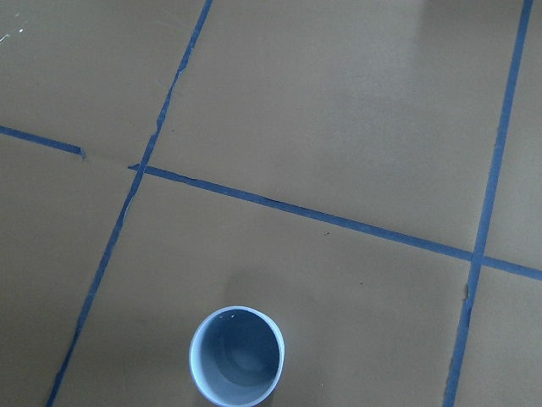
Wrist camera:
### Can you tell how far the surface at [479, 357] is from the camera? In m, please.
0.390 m.

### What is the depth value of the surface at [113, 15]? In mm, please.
549 mm.

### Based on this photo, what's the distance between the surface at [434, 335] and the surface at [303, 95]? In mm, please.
307 mm.

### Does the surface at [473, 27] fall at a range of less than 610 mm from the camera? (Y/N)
Y.

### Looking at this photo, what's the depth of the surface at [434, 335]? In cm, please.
40.0 cm.

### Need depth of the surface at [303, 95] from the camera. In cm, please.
48.3 cm.

